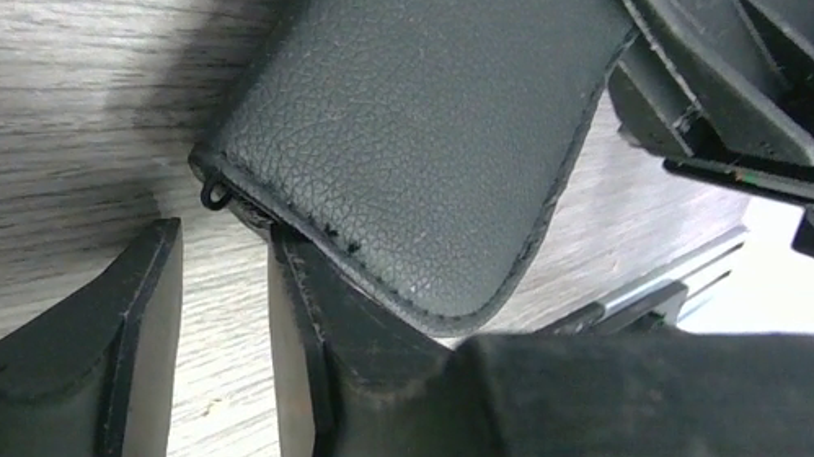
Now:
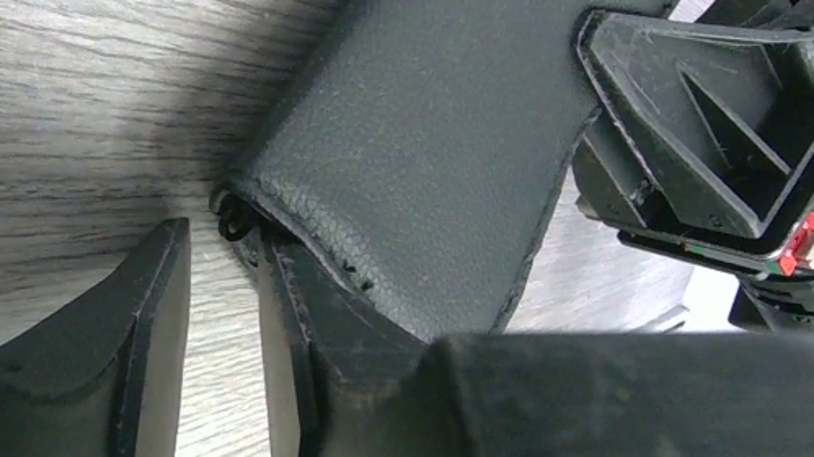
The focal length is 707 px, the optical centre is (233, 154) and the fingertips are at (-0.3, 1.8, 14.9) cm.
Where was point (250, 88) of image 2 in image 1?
[240, 8]
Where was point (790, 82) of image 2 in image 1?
out of view
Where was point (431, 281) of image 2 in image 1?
[430, 237]
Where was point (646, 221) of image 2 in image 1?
[692, 149]
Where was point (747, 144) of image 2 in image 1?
[807, 62]
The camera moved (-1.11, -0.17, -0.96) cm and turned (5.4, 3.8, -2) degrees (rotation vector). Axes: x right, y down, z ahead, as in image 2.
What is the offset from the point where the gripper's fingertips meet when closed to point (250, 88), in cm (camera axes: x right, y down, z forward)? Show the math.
Match in image 1: (240, 8)
Lens distortion: small
Corrected for the turn = (240, 8) rotated by (-5.4, -3.8, 2) degrees = (197, 76)
Shift in x = 197 − 250 = -53 px
Pixels from centre = 197 − 233 = -36 px
Depth = (focal length × move right − pixels from centre × move ahead) ÷ shift = (707 × (-1.11) − (-36) × (-0.96)) ÷ (-53) = (-784.77 − 34.56) ÷ (-53) = -819.33 ÷ (-53) = 15.5 cm
Right of the camera = (x − centre x) × depth ÷ focal length = (250 − 233) × 15.5 ÷ 707 = 0.4 cm
Down from the camera = (y − centre y) × depth ÷ focal length = (88 − 154) × 15.5 ÷ 707 = -1.4 cm
From the fingertips = (right, down, depth) − fingertips = (0.4, -1.4, 15.5) − (-0.3, 1.8, 14.9) = (0.7, -3.2, 0.6) cm
Would closing now pinch that exact spot? no
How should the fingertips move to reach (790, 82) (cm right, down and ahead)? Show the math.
Match in image 1: out of view, so can't triangulate
Estimated depth ≈ 21.5 cm
Right of the camera ≈ 17.2 cm
Down from the camera ≈ -2.2 cm
From the fingertips = (right, down, depth) − fingertips = (17.2, -2.2, 21.5) − (-0.3, 1.8, 14.9) = (17.5, -4.0, 6.6) cm
Would closing now pinch that exact spot? no
